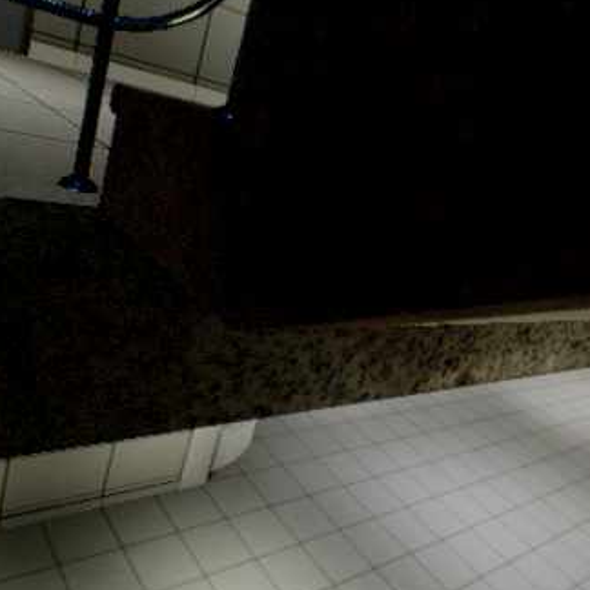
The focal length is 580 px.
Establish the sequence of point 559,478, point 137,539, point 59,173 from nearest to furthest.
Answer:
point 59,173, point 137,539, point 559,478

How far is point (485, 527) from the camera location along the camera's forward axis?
6.40m

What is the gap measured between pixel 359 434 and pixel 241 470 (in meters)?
1.94

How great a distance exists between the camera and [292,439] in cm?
693

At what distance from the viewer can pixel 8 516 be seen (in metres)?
4.61

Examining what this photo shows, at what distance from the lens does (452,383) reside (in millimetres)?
1362

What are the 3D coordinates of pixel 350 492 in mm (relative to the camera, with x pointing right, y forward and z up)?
(599, 6301, -2112)

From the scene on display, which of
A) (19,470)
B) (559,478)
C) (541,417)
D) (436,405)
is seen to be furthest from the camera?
(541,417)

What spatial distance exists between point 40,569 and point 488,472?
5.37 m

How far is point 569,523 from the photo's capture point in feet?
22.8

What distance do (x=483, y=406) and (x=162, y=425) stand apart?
30.2 feet

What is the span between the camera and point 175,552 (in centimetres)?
488

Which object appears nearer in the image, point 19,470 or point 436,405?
point 19,470

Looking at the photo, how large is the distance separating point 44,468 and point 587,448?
7867mm

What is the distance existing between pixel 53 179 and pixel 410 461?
6.92m

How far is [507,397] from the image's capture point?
10.00m

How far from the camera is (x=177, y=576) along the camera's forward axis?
4666 mm

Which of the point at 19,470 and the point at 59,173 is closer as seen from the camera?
the point at 59,173

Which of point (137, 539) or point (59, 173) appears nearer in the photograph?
point (59, 173)

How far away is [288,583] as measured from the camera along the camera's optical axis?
491cm

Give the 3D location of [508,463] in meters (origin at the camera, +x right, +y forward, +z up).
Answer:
(2.88, 7.88, -2.26)

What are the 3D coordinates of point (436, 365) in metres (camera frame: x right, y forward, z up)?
(0.31, 1.29, -0.15)

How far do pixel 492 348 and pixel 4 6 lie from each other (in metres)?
2.78
